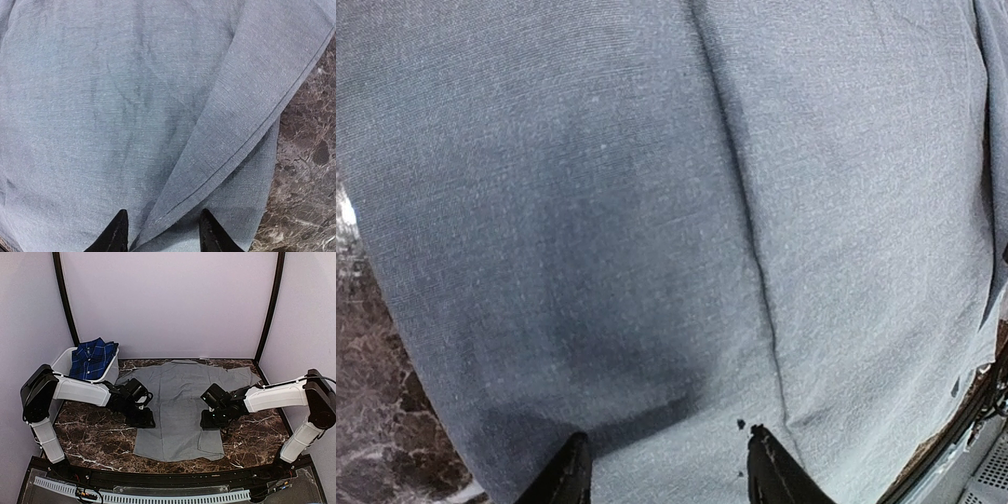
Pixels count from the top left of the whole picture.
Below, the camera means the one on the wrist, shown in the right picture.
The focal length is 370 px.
[INFO] the cloth at (650,208) distance from viewpoint (cm): 8.7
[INFO] distance from camera to the spot at pixel (908,315) (cm): 14.5
[INFO] distance camera to the spot at pixel (683,148) (cm): 8.8
[INFO] the spot at pixel (396,307) depth (from camera) (cm): 6.5
[INFO] camera-nearest of the spot at pixel (873,406) and the spot at pixel (374,243): spot at pixel (374,243)
[INFO] distance camera to the spot at pixel (753,284) (cm): 10.3
[INFO] camera range to the spot at pixel (970,139) (cm): 15.6
